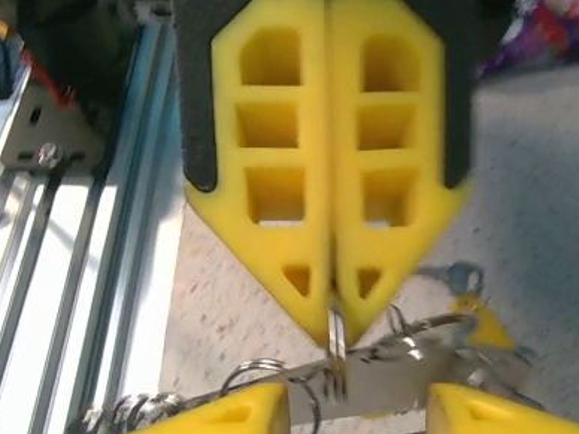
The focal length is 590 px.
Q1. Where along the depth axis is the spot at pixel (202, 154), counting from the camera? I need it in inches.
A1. approximately 4.0 inches

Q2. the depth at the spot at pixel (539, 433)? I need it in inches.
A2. approximately 2.8 inches

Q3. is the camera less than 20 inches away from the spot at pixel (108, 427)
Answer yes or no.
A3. yes

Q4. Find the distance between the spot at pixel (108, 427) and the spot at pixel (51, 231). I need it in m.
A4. approximately 0.132 metres

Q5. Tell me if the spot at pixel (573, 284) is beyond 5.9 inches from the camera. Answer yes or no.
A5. yes

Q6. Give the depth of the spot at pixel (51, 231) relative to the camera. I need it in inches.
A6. approximately 15.2 inches

